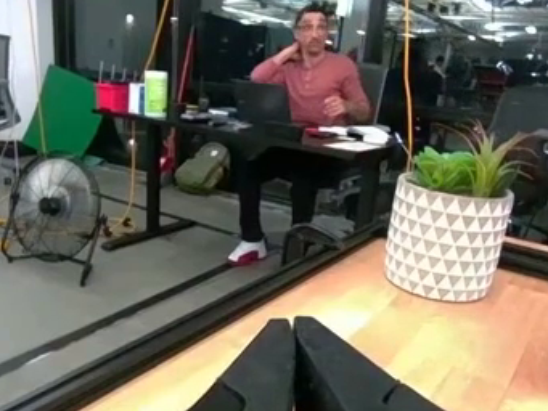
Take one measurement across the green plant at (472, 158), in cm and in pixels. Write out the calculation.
Physical size ≈ 11.0 cm
Edge pixels: (421, 152), (520, 165)
Size in the image = √((520 − 421)² + (165 − 152)²) = 100 px
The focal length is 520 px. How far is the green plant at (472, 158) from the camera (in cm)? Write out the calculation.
Depth = focal length × physical size / size in the image = 520 × 11.0 / 100 = 57.2 cm
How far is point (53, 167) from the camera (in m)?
2.499
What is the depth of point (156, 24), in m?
3.640
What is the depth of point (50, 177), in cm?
250.7
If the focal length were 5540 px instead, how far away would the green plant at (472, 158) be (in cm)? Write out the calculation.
Depth = focal length × physical size / size in the image = 5540 × 11.0 / 100 = 609.4 cm
